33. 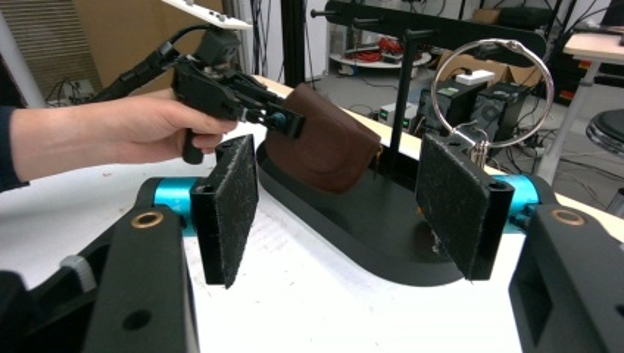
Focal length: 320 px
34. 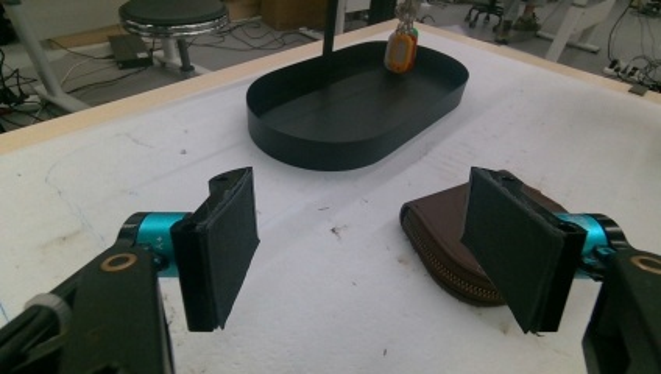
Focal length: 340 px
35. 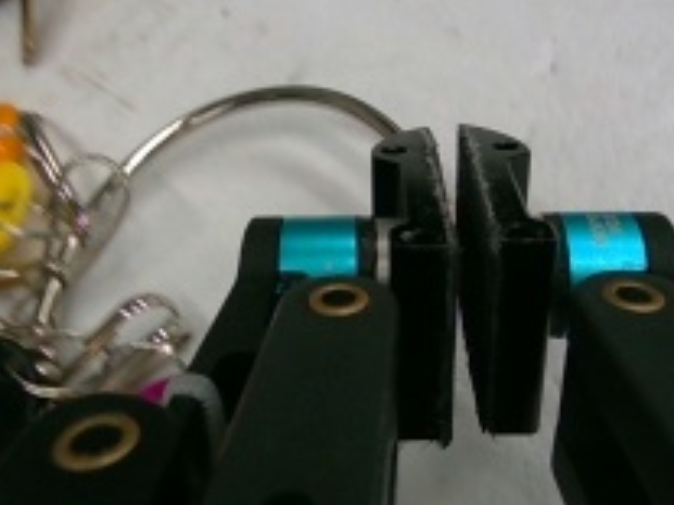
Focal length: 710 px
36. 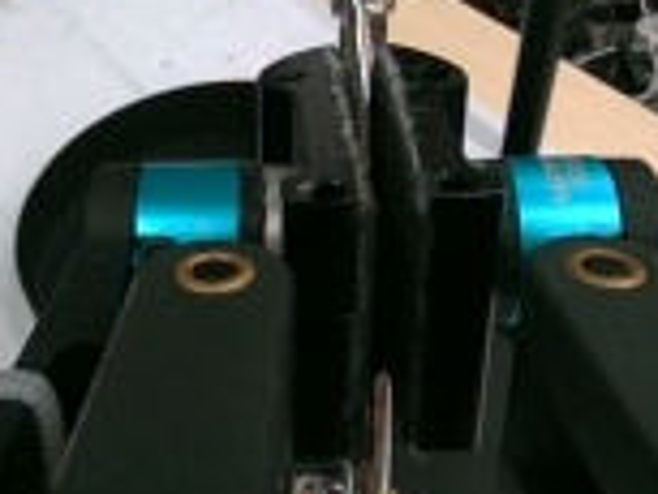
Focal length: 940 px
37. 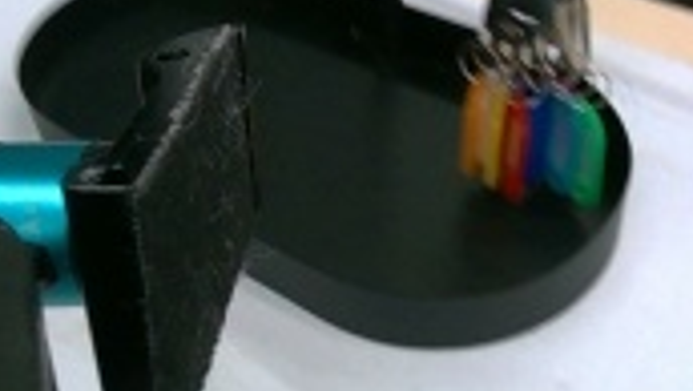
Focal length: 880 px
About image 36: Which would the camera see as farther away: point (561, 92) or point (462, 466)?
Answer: Point (561, 92)
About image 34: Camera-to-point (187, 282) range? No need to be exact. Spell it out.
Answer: Three inches
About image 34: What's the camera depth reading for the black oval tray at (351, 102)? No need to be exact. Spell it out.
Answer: Fifteen inches
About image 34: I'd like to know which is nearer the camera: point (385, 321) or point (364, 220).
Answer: Point (385, 321)
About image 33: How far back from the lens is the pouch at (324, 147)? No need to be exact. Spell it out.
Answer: Twelve inches
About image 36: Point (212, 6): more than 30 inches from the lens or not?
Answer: No
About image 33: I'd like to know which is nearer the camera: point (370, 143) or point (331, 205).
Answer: Point (370, 143)
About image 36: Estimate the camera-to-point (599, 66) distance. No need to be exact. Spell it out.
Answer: Fifty-seven inches
